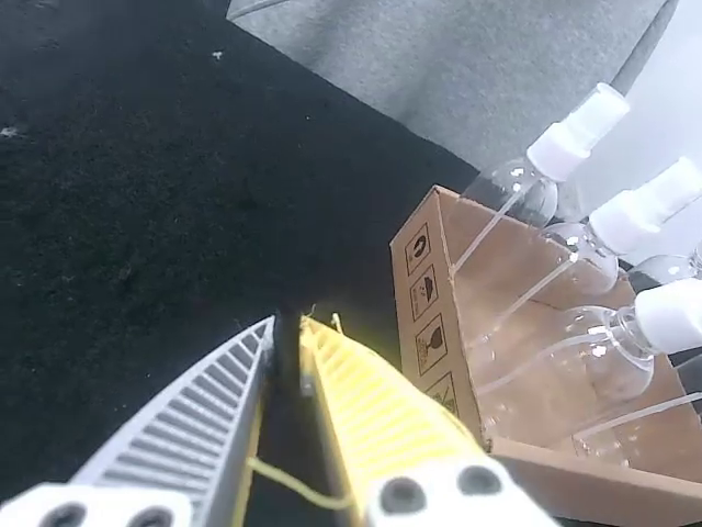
> Taking the point at (123,85) as the closer one, how much farther is the point at (396,77)?
approximately 0.165 meters
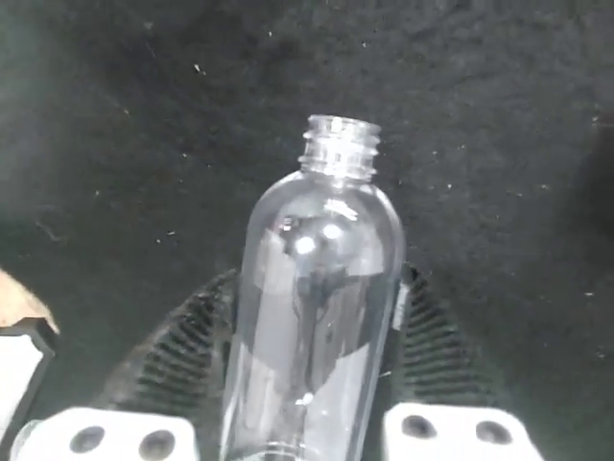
> Taking the point at (313,16) as the closer one, how much farther is the point at (136,318)?
approximately 0.022 meters
